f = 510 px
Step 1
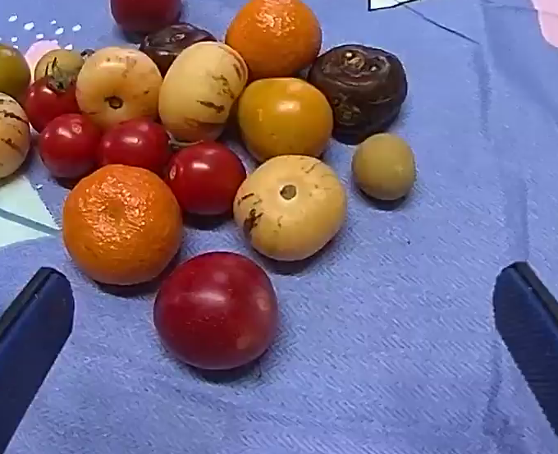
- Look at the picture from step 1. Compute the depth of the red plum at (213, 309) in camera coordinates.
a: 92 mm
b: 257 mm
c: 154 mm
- c
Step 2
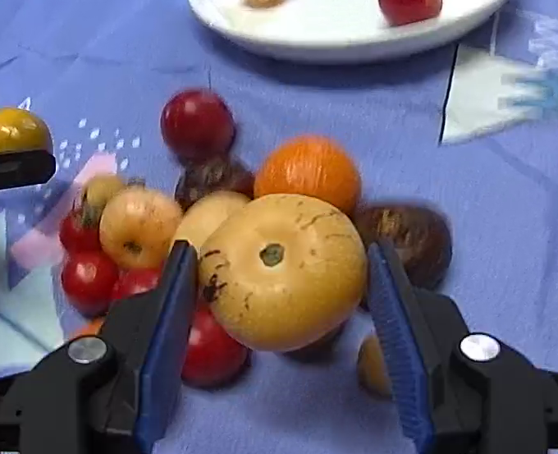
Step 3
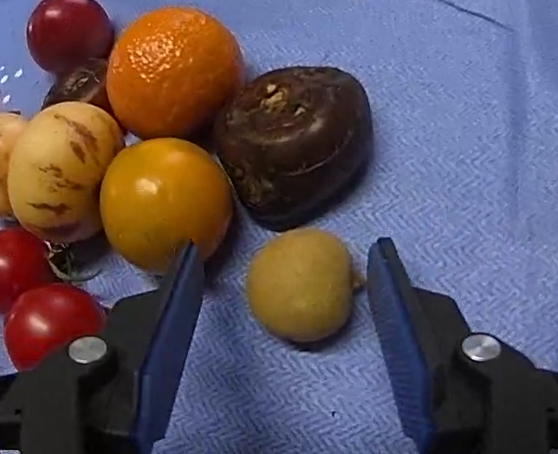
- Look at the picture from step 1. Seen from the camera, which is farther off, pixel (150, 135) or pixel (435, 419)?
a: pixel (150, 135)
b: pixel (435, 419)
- a
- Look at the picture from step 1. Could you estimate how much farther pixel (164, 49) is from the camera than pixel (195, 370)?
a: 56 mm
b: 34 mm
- a
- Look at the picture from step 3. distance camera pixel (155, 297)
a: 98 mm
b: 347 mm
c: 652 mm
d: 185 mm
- a
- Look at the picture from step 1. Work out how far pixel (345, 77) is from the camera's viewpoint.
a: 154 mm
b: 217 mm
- b
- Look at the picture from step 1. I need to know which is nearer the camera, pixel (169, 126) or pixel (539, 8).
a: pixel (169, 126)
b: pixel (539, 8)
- a
